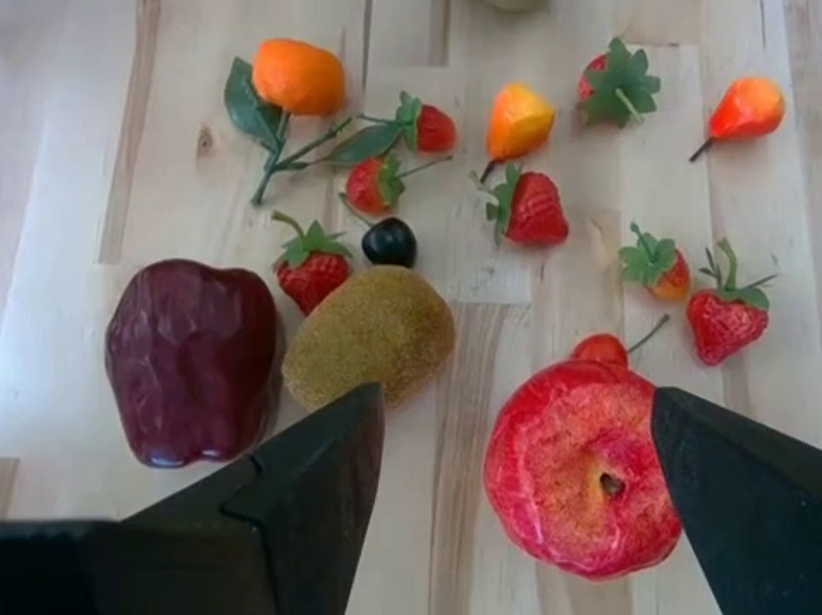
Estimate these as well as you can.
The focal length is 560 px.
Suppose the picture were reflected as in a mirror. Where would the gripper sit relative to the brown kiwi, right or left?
left
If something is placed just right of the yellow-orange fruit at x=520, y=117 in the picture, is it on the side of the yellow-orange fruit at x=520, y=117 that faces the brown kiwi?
no
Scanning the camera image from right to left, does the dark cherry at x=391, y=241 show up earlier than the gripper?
no
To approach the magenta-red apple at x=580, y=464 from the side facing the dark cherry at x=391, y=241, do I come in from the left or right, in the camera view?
left
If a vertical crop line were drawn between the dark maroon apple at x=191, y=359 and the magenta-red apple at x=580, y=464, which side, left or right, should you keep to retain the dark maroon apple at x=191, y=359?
left
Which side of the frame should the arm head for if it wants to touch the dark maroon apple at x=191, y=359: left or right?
left
